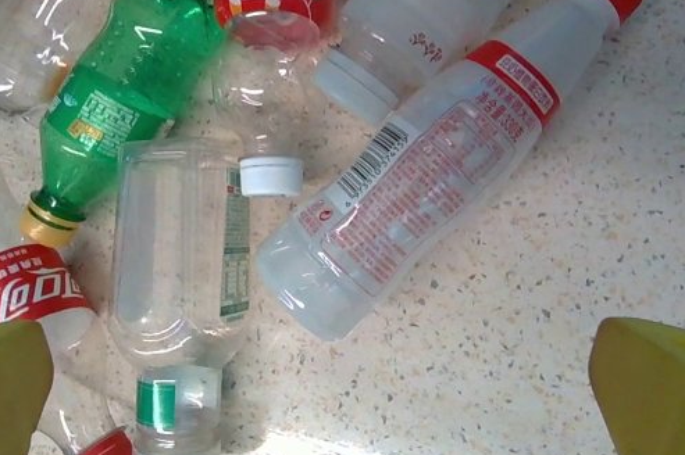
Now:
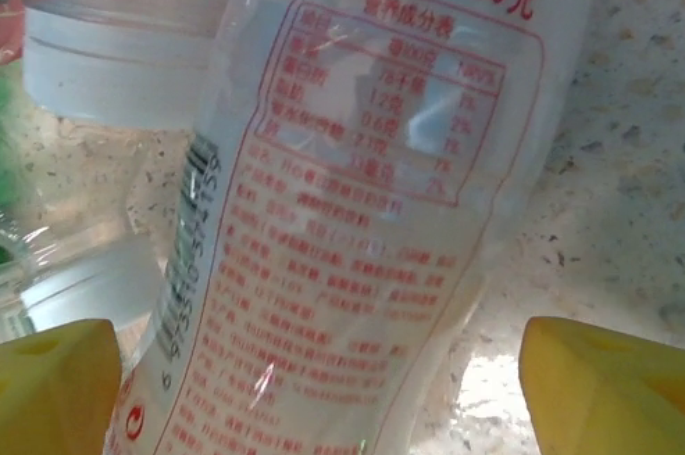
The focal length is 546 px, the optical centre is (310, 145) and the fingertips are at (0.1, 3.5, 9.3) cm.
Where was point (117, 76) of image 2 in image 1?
[363, 93]
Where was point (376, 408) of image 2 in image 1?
[417, 239]
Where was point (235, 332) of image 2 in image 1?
[388, 194]
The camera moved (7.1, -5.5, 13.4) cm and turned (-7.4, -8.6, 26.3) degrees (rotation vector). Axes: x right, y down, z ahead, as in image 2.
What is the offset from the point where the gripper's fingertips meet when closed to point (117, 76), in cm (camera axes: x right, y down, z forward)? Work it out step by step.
Match in image 1: (363, 93)
Lens distortion: small
Without the rotation = (363, 93) rotated by (7.4, 8.6, -26.3) degrees = (400, -17)
Disparity in x = 400 − 117 = 283 px
Pixels from centre = 400 − 310 = 90 px
Depth = (focal length × move right − pixels from centre × move ahead) / disparity = (546 × 7.1 − 90 × 13.4) / 283 = (3876.6 − 1206) / 283 = 2670.6 / 283 = 9.4 cm
Right of the camera = (x − centre x) × depth / focal length = (117 − 310) × 9.4 / 546 = -3.3 cm
Down from the camera = (y − centre y) × depth / focal length = (76 − 145) × 9.4 / 546 = -1.2 cm
Offset = (right, down, depth) − fingertips = (-3.3, -1.2, 9.4) − (0.1, 3.5, 9.3) = (-3.4, -4.7, 0.1) cm
Would closing now pinch that exact spot? no
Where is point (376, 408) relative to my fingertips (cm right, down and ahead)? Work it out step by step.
Match in image 1: (417, 239)
Lens distortion: small
Without the rotation = (417, 239) rotated by (7.4, 8.6, -26.3) degrees = (518, 95)
Disparity in y = 95 − 408 = -313 px
Pixels from centre = 95 − 145 = -50 px
Depth = (focal length × move down − pixels from centre × move ahead) / disparity = (546 × (-5.5) − (-50) × 13.4) / (-313) = (-3003 − (-670)) / (-313) = -2333 / (-313) = 7.5 cm
Right of the camera = (x − centre x) × depth / focal length = (376 − 310) × 7.5 / 546 = 0.9 cm
Down from the camera = (y − centre y) × depth / focal length = (408 − 145) × 7.5 / 546 = 3.6 cm
Offset = (right, down, depth) − fingertips = (0.9, 3.6, 7.5) − (0.1, 3.5, 9.3) = (0.8, 0.1, -1.8) cm
Would closing now pinch that exact spot? yes
